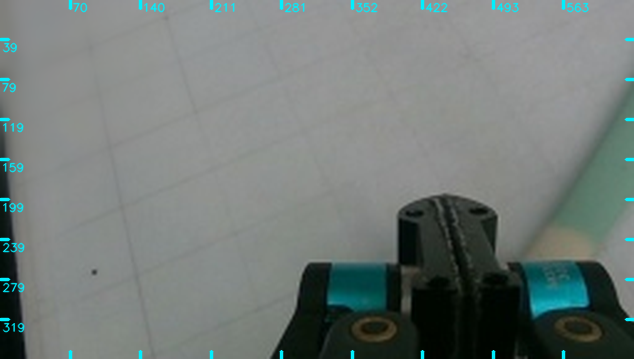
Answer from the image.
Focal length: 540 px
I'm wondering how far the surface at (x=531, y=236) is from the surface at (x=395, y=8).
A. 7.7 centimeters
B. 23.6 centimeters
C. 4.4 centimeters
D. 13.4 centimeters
A
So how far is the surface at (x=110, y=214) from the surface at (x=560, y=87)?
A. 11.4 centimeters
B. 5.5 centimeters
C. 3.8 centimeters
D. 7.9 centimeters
A
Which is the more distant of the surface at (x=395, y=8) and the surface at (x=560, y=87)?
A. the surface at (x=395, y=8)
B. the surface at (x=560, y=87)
A
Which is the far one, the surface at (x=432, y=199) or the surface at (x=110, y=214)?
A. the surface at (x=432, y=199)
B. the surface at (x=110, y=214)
B
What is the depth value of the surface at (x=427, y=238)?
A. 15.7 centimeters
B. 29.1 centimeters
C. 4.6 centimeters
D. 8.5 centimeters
D
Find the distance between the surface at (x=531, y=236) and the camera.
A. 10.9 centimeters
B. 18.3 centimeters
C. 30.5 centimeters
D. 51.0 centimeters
A
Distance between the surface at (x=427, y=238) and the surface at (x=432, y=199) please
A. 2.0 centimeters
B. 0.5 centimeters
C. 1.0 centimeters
A
